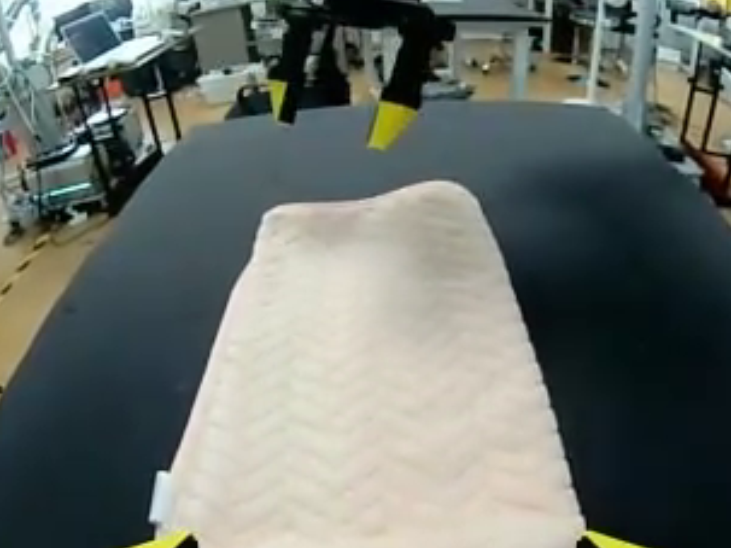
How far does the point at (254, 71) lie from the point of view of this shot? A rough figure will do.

About 306 centimeters from the camera.

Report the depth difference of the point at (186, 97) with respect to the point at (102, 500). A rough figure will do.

322 centimeters, approximately.

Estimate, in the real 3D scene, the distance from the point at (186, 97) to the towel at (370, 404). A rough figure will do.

372 centimeters or so.

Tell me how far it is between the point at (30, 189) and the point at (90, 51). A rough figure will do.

That's roughly 76 centimeters.

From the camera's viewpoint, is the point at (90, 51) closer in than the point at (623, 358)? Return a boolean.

false

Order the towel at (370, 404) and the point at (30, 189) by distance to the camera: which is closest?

The towel at (370, 404) is nearer the lens.

